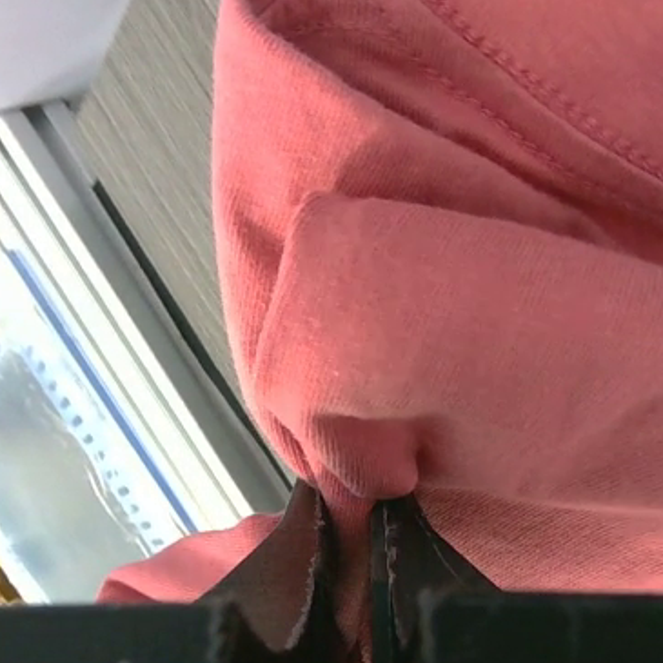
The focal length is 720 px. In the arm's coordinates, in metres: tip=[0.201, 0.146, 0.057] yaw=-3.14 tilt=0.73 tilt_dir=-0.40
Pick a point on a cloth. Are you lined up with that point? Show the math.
Cloth: pixel (564, 282)
Where the gripper would land, going straight down: (478, 392)
Gap right in the picture ≈ 0.029 m
Gap up in the picture ≈ 0.049 m
Picture right, in the arm's axes = (cos(yaw), sin(yaw)) = (cos(-3.14), sin(-3.14)) = (-1.000, -0.002)
Picture up, in the arm's axes = (-sin(yaw), cos(yaw)) = (0.002, -1.000)
Move = gap right * picture right + gap up * picture up = 0.029 * (-1.000, -0.002) + 0.049 * (0.002, -1.000) = (-0.029, -0.049) m
Goal = tip + move = (0.201, 0.146) + (-0.029, -0.049) = (0.172, 0.097) m
Length of the move = sqrt((-0.029)^2 + (-0.049)^2) = 0.057 m
Lined up (within 0.02 m)? 0.057 >= 0.02, so no
